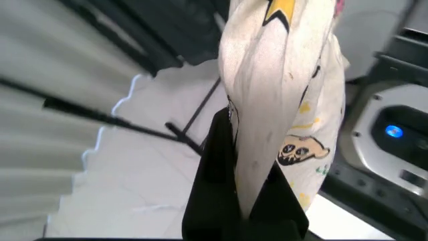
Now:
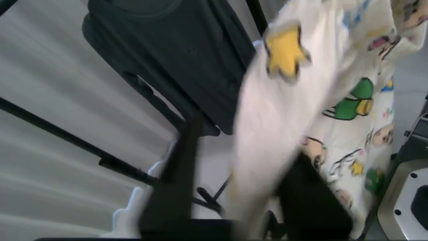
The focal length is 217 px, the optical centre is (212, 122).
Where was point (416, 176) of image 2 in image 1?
[377, 98]
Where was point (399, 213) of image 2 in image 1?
[357, 135]
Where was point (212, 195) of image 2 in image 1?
[182, 129]
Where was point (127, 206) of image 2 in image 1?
[95, 147]
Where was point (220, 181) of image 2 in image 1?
[188, 114]
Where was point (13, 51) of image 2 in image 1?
out of view
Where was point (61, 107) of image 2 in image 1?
out of view
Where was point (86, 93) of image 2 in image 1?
[10, 20]
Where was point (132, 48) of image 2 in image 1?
out of view
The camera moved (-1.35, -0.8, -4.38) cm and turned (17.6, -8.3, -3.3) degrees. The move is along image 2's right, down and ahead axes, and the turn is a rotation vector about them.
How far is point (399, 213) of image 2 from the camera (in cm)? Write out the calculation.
In image 1: (357, 135)
Lens distortion: small
Corrected for the turn = (357, 135) rotated by (-17.6, 8.3, 3.3) degrees = (420, 223)
Parallax in x = 420 - 399 = 21 px
Pixels from centre = 420 - 212 = 208 px
Depth = (focal length × move right - pixels from centre × move ahead) / parallax = (217 × (-1.35) - 208 × (-4.38)) / 21 = (-292.95 - (-911.04)) / 21 = 618.09 / 21 = 29.4 cm
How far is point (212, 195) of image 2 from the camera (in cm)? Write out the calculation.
In image 1: (182, 129)
Lens distortion: small
Corrected for the turn = (182, 129) rotated by (-17.6, 8.3, 3.3) degrees = (211, 197)
Parallax in y = 197 - 195 = 2 px, too small to triangulate
Depth ≈ 122.9 cm
